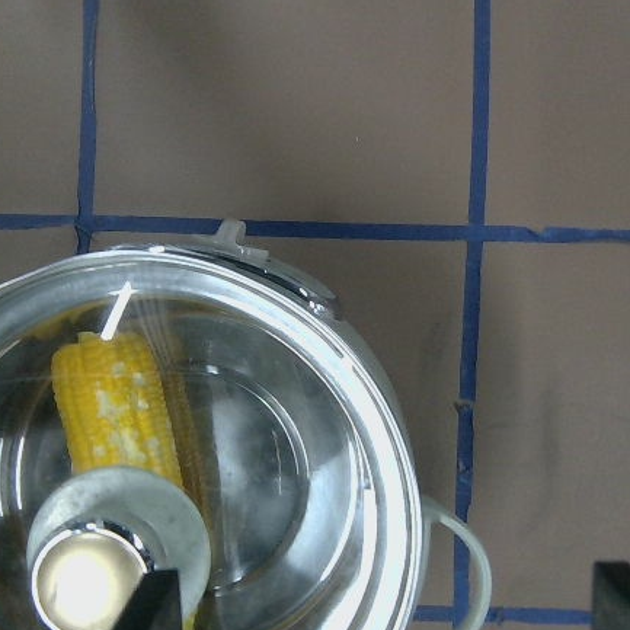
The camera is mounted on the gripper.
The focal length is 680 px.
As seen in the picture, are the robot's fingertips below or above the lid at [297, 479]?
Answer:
below
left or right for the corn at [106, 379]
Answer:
left
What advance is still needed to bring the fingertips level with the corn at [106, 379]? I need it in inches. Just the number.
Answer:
6.6
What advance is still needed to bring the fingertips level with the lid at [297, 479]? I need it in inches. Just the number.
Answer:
8.7
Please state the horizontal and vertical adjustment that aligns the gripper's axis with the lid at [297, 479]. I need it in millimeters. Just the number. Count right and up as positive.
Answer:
-32, -49
